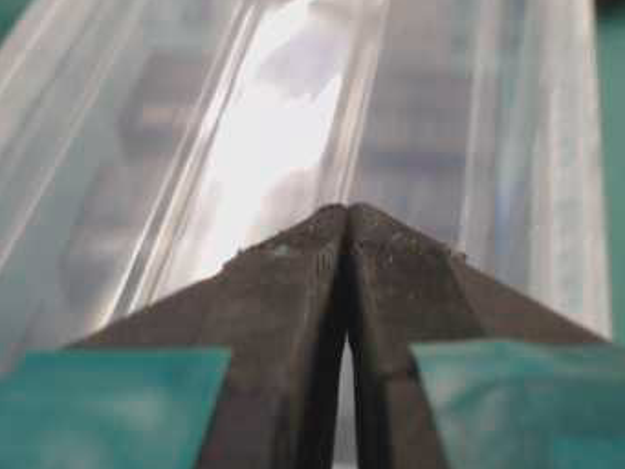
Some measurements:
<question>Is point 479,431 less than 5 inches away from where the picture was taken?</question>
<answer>Yes.</answer>
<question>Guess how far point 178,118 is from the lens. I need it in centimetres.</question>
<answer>Approx. 44.6 centimetres.</answer>
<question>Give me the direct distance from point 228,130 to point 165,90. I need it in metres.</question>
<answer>Approx. 0.035 metres.</answer>
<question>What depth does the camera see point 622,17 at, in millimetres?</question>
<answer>Approx. 705 millimetres.</answer>
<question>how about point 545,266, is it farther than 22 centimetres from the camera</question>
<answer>Yes.</answer>
